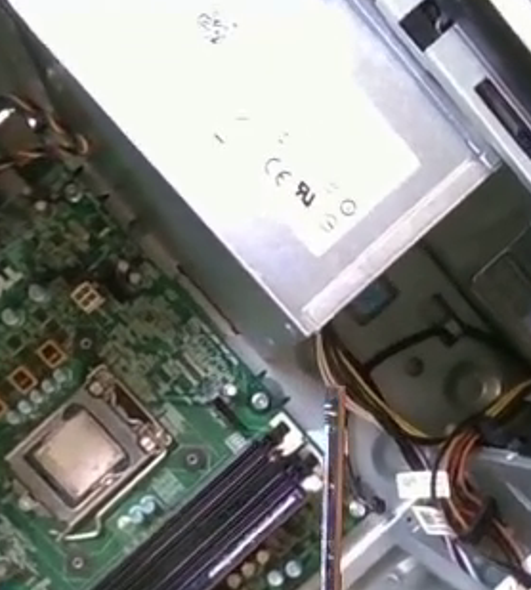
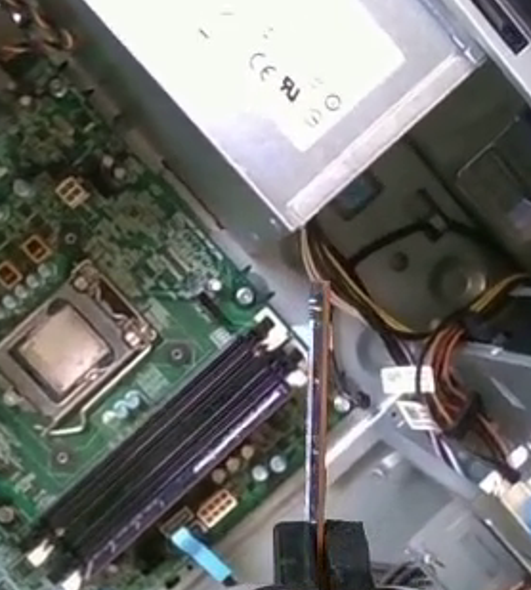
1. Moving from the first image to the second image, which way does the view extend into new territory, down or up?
down
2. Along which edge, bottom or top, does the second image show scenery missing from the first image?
bottom
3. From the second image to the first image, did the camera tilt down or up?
up
